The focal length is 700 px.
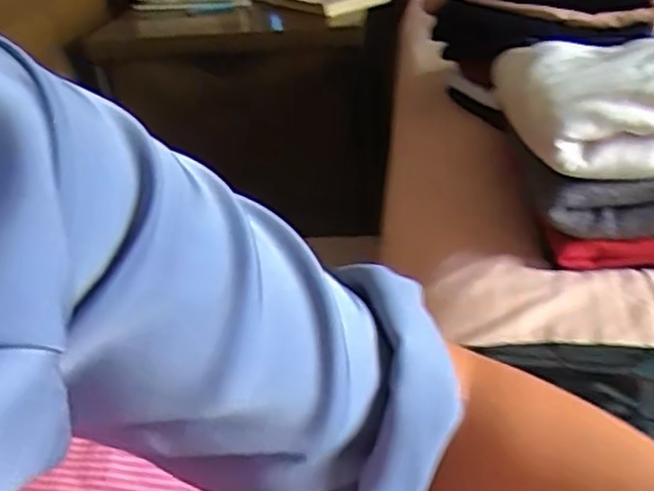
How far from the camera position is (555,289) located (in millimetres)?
570

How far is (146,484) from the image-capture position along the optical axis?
1.562 ft

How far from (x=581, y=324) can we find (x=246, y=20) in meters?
1.456

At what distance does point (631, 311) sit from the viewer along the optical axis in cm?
53.0

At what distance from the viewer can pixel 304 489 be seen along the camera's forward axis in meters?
0.275

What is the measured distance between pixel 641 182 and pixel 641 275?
3.23 inches

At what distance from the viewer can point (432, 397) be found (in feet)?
0.890

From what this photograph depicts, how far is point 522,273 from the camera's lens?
0.588 metres

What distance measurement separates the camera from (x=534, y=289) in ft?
1.857

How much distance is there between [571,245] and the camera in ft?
1.903

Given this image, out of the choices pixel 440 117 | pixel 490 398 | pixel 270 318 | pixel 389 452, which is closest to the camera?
pixel 270 318

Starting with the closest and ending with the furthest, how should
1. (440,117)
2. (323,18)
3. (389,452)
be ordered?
(389,452), (440,117), (323,18)

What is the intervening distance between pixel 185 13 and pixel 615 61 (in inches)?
51.15

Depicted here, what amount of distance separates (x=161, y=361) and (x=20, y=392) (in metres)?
0.054

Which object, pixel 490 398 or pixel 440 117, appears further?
pixel 440 117

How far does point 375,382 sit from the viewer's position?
0.882ft

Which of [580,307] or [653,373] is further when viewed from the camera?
[580,307]

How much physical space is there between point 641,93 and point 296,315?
1.316 feet

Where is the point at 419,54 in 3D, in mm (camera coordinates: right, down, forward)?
(182, -370, 1359)

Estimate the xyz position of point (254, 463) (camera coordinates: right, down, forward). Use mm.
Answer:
(-27, 83, 274)

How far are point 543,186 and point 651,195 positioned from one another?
0.092m

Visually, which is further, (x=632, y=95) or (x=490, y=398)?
(x=632, y=95)

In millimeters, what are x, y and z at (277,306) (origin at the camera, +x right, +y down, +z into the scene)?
(-16, 21, 243)
